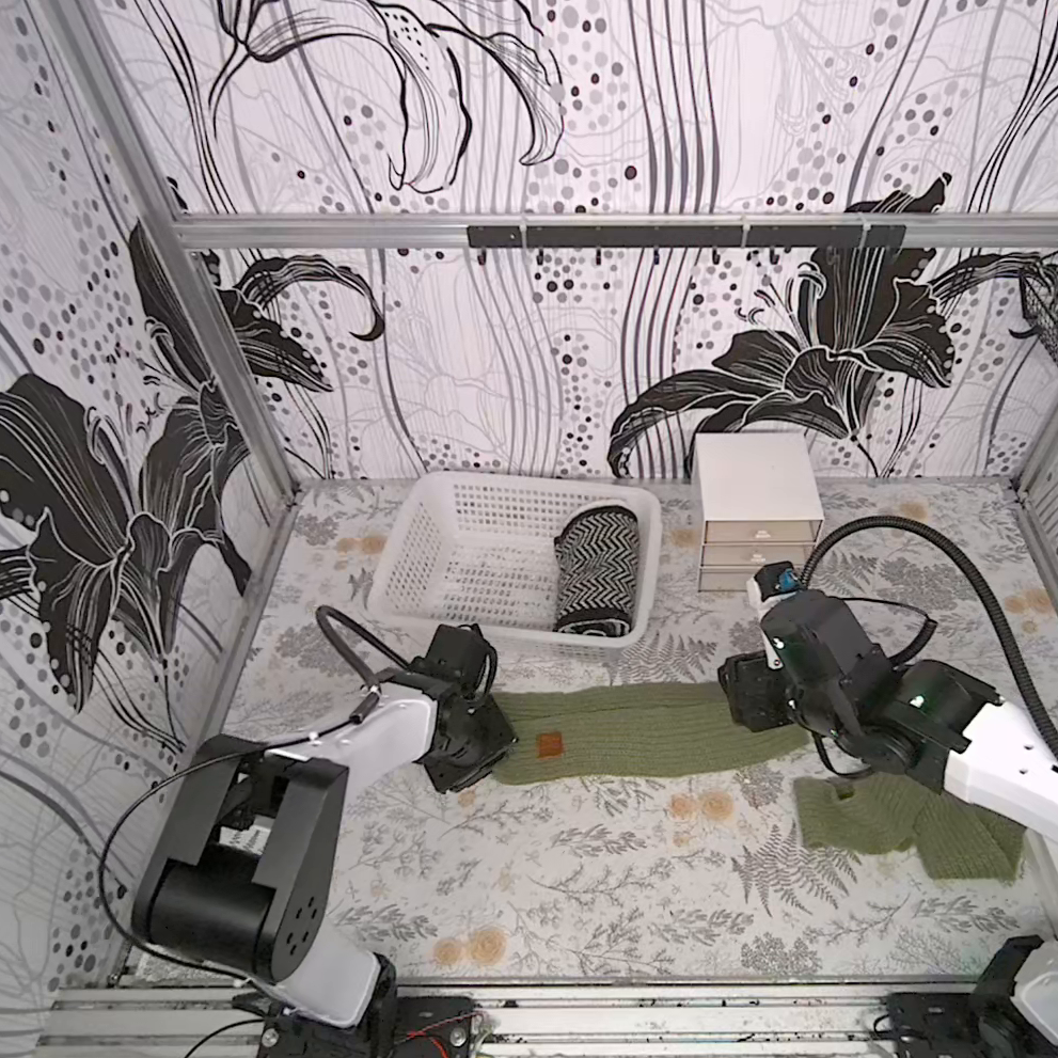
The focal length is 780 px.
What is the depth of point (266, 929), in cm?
44.6
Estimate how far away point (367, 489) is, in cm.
123.2
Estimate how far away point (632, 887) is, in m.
0.847
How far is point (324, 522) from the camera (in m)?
1.189
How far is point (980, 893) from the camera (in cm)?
83.7
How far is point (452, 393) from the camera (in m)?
1.149
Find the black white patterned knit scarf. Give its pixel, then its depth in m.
(598, 546), 1.029 m
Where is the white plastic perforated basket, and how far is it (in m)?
(459, 555), 1.133 m
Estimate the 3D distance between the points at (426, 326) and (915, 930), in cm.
94.0
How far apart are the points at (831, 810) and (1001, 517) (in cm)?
59.6
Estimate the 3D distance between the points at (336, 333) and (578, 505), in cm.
40.3
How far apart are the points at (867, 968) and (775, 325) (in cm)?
78.8
